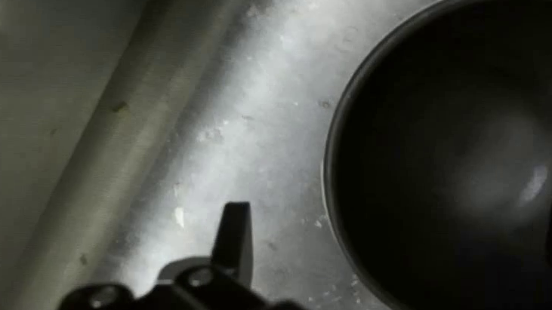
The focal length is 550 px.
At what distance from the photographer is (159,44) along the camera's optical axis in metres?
0.218

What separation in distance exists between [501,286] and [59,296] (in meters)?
0.182

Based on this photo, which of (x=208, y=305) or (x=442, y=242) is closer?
(x=208, y=305)

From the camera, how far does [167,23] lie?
216 mm

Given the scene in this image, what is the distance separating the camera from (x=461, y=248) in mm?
212

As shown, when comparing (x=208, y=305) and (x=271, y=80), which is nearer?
(x=208, y=305)

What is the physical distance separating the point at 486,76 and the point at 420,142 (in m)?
0.034

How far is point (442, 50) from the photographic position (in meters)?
0.198

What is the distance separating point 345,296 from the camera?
0.235 meters

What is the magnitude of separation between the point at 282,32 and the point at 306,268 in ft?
0.324

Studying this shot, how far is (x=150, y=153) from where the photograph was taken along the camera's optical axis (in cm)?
23.0

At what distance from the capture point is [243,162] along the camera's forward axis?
23.1 cm

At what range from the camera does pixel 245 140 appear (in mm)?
229

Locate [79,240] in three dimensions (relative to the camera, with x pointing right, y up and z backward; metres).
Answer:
(-0.082, -0.036, -0.235)

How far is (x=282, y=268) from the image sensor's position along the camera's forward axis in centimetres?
23.6

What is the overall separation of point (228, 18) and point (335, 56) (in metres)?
0.045

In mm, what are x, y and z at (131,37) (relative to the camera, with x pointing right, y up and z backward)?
(-54, 44, -211)

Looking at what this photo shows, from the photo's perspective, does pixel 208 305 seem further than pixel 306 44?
No

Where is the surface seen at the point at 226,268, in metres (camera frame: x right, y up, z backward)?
(-0.011, -0.026, -0.125)

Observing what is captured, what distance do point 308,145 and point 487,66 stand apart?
0.075 m
